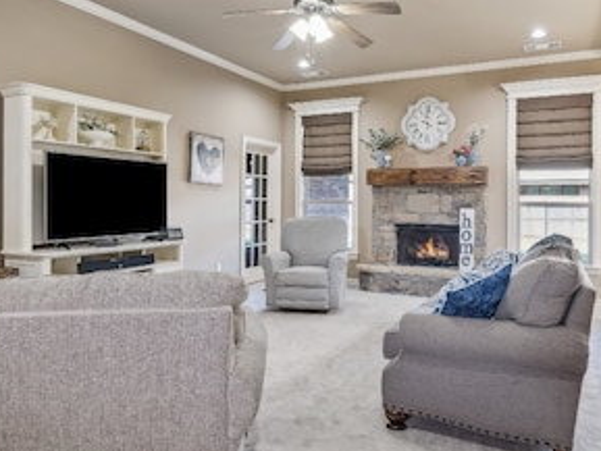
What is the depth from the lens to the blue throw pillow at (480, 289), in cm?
235.5
